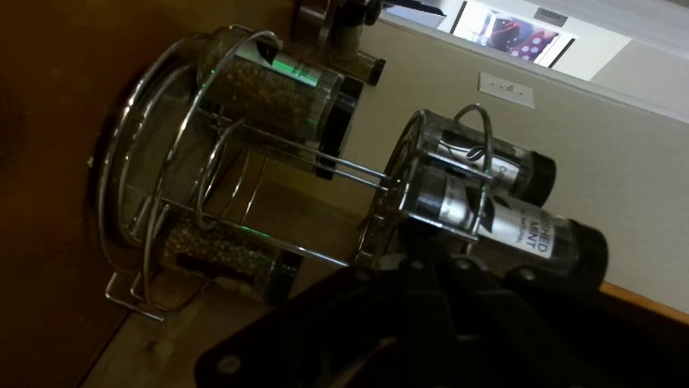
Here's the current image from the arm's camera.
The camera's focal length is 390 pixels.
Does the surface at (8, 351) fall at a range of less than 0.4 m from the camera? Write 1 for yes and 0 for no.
1
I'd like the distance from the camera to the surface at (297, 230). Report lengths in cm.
Roughly 35.2 cm from the viewpoint.
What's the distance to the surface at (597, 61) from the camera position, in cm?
Estimated at 249.4 cm.
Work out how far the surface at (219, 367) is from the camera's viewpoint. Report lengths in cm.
The surface at (219, 367) sits about 8.4 cm away.
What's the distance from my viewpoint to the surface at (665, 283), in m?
Depth: 0.517 m.
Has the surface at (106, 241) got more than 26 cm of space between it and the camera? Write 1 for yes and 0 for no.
0
